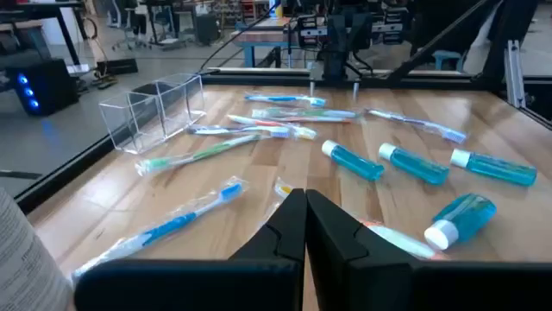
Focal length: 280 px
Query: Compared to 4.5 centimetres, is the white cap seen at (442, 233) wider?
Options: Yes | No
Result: No
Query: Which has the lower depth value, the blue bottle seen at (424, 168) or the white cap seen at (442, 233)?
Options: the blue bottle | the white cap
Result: the white cap
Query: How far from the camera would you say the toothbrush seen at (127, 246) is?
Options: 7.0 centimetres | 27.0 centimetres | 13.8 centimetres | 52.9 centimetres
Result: 27.0 centimetres
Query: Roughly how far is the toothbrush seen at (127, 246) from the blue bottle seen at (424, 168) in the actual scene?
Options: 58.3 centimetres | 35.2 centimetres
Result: 35.2 centimetres
